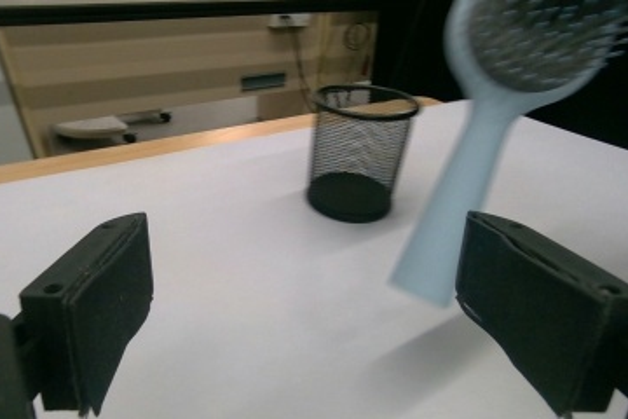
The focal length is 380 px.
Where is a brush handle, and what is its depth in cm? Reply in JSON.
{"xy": [424, 274], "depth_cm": 18.3}
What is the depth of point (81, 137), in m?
1.82
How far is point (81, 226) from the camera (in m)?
0.32
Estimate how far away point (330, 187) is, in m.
0.33
